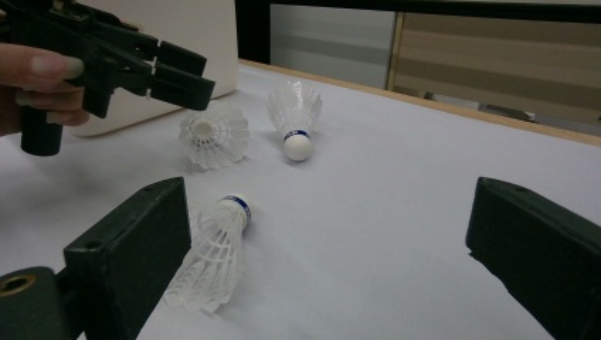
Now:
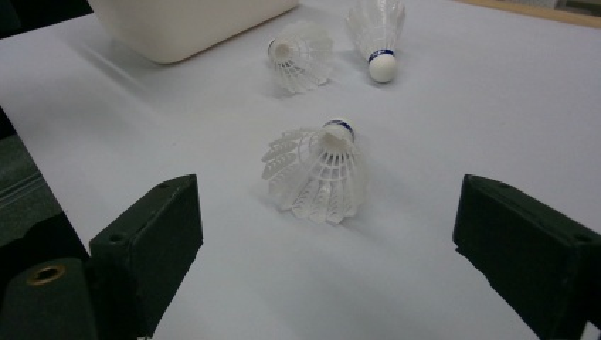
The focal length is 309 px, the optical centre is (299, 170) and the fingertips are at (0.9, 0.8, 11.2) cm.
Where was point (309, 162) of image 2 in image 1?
[199, 240]
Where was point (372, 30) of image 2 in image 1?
[288, 113]
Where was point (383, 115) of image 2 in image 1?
[292, 192]
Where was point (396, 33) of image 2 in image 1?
[311, 116]
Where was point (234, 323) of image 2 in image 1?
out of view
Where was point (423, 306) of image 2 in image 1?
out of view
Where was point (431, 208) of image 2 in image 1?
[323, 292]
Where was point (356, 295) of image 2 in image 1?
out of view
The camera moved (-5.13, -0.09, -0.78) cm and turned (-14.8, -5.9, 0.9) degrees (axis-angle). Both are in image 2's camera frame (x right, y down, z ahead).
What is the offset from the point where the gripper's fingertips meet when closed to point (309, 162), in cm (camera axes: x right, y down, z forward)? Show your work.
In image 1: (199, 240)
Lens distortion: small
Corrected for the turn = (199, 240) rotated by (14.8, 5.9, -0.9) degrees = (236, 159)
Shift in x = 236 - 309 = -73 px
Pixels from centre = 236 - 299 = -63 px
Depth = (focal length * move right - pixels from centre * move ahead) / shift = (309 * (-5.13) - (-63) * (-0.78)) / (-73) = (-1585.17 - 49.14) / (-73) = -1634.31 / (-73) = 22.4 cm
Right of the camera = (x - centre x) * depth / focal length = (309 - 299) * 22.4 / 309 = 0.7 cm
Down from the camera = (y - centre y) * depth / focal length = (162 - 170) * 22.4 / 309 = -0.6 cm
Offset = (right, down, depth) - fingertips = (0.7, -0.6, 22.4) - (0.9, 0.8, 11.2) = (-0.2, -1.4, 11.2) cm
Between the fingers? no
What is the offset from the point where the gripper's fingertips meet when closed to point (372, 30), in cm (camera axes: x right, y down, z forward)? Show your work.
In image 1: (288, 113)
Lens distortion: small
Corrected for the turn = (288, 113) rotated by (14.8, 5.9, -0.9) degrees = (319, 24)
Shift in x = 319 - 372 = -53 px
Pixels from centre = 319 - 299 = 20 px
Depth = (focal length * move right - pixels from centre * move ahead) / shift = (309 * (-5.13) - 20 * (-0.78)) / (-53) = (-1585.17 - (-15.6)) / (-53) = -1569.57 / (-53) = 29.6 cm
Right of the camera ~ 7.0 cm
Down from the camera ~ -13.6 cm
Offset = (right, down, depth) - fingertips = (7.0, -13.6, 29.6) - (0.9, 0.8, 11.2) = (6.1, -14.4, 18.4) cm
Between the fingers? no
